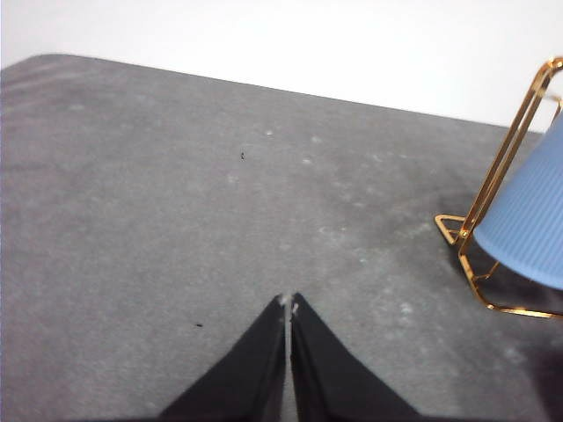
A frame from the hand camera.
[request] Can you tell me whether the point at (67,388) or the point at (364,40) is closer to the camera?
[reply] The point at (67,388).
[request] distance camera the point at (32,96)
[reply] 503 mm.
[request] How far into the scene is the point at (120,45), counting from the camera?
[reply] 664 mm.
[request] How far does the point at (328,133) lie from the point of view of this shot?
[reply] 572 mm.
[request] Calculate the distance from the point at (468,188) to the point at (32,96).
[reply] 558 mm.
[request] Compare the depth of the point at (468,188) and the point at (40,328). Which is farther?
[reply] The point at (468,188).
